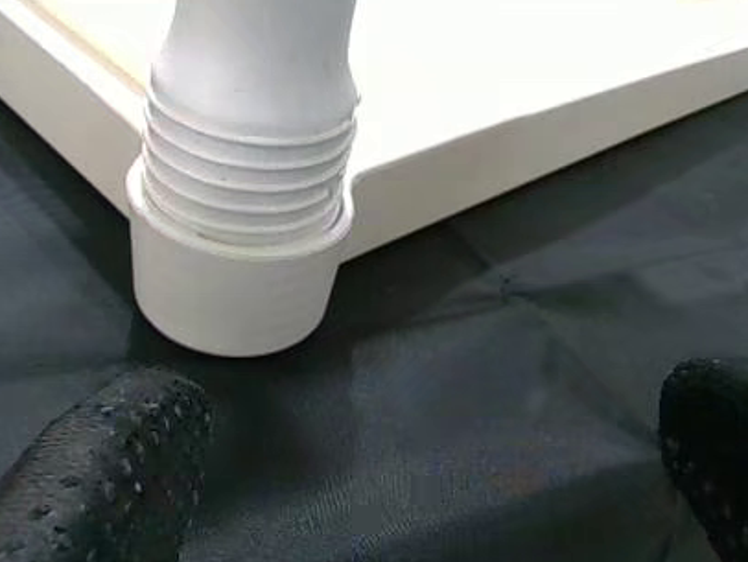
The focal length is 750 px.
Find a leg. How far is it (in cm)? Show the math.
Location: (255, 163)
Opposite edges: (146, 109), (355, 125)
Span in pixels = √((355 − 146)² + (125 − 109)²) = 210 px
True span ≈ 4.6 cm
Distance from the camera = focal length × true span / span in pixels = 750 × 4.6 / 210 = 16.4 cm
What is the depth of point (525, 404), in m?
0.20
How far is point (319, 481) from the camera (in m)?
0.17
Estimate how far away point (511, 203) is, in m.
0.29
